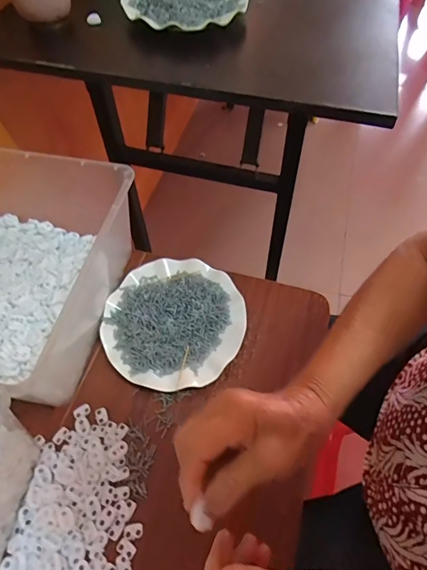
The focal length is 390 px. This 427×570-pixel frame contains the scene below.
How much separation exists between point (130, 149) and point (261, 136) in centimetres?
27.3

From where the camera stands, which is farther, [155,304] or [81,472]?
[155,304]

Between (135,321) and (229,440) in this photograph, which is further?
(135,321)

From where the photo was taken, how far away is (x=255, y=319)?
0.547 m

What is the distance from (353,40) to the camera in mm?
514

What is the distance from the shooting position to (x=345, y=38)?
516mm

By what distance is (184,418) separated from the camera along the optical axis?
47.8 centimetres

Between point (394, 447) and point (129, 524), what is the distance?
277 millimetres

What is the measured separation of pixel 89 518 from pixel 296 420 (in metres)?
0.273

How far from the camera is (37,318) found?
514 mm

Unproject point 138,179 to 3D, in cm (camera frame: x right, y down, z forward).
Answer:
(-19.3, -27.4, 100.9)

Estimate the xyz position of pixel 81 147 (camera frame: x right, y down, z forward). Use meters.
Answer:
(-0.289, -0.304, 0.859)

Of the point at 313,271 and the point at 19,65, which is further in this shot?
the point at 313,271

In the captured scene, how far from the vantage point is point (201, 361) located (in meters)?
0.502

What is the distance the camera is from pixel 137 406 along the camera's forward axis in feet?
1.587

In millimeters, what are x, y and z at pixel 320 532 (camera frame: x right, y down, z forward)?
(183, 421, 692)

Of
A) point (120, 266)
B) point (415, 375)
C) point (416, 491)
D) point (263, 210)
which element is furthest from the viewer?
point (263, 210)

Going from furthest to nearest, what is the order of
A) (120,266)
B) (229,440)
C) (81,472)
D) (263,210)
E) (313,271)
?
1. (313,271)
2. (263,210)
3. (120,266)
4. (81,472)
5. (229,440)

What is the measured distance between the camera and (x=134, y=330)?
514 millimetres

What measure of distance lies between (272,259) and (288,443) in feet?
2.091

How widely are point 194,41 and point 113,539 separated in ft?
1.982

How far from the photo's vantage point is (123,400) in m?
0.489

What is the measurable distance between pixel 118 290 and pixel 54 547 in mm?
289
